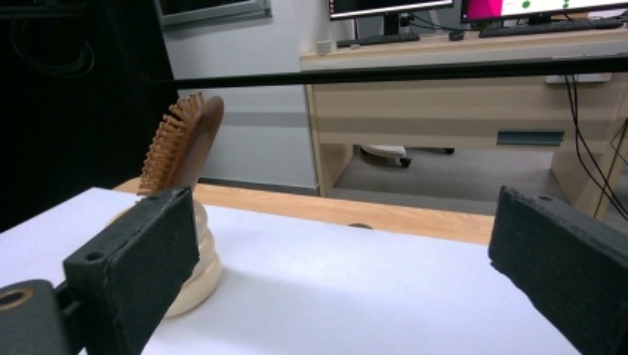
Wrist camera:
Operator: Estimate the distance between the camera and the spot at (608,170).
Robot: It's about 117.8 cm away.
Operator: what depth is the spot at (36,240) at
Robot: 49.7 cm.
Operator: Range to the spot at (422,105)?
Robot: The spot at (422,105) sits about 132.8 cm away.
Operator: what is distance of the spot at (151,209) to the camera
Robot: That's 8.0 cm.
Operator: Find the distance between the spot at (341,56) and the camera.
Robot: Roughly 132.0 cm.
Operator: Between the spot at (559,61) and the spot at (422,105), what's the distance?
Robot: It comes to 52.1 cm.
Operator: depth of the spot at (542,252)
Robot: Looks like 7.7 cm.
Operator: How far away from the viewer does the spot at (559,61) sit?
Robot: The depth is 84.6 cm.
